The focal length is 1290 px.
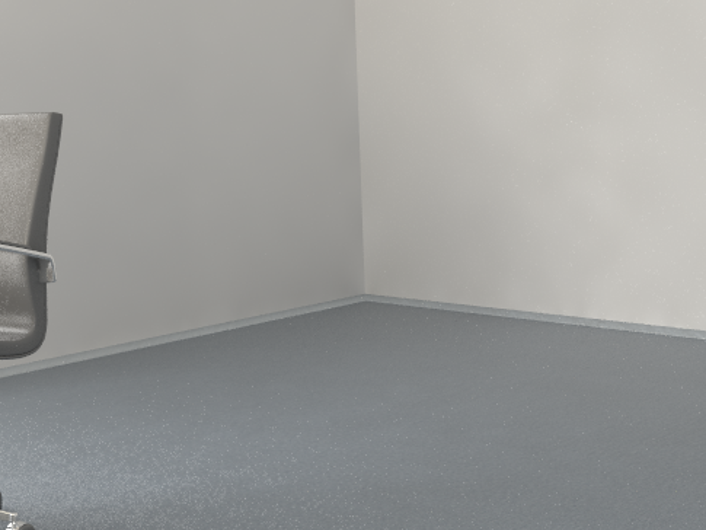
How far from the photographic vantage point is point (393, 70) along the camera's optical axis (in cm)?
638

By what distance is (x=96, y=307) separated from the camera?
212 inches

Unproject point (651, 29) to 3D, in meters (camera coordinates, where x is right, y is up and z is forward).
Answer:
(1.24, 0.98, 5.46)

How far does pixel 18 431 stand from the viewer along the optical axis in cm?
420

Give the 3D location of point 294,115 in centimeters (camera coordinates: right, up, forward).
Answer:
(-28, 72, 621)

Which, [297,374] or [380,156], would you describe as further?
[380,156]

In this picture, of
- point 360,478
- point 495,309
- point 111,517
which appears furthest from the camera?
point 495,309

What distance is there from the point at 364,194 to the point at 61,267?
1888 millimetres

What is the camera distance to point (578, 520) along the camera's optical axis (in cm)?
327

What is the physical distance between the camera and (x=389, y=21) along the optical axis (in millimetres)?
6357

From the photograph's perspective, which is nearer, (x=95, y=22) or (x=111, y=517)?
(x=111, y=517)

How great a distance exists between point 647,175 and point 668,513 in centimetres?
249

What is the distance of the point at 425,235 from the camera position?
6.38 metres

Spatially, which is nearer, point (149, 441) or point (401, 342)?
point (149, 441)

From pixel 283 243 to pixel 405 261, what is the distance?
2.16 feet

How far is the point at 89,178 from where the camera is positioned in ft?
17.4

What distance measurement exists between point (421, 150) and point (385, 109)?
11.8 inches

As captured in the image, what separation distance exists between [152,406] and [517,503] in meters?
1.57

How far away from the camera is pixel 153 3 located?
18.1 ft

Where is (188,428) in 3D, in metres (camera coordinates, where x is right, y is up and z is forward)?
(-0.53, -0.53, 4.20)

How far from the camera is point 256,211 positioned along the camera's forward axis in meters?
6.06

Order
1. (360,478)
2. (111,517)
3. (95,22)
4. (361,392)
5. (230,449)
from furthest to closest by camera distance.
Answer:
(95,22), (361,392), (230,449), (360,478), (111,517)

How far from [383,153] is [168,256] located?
1.37 meters
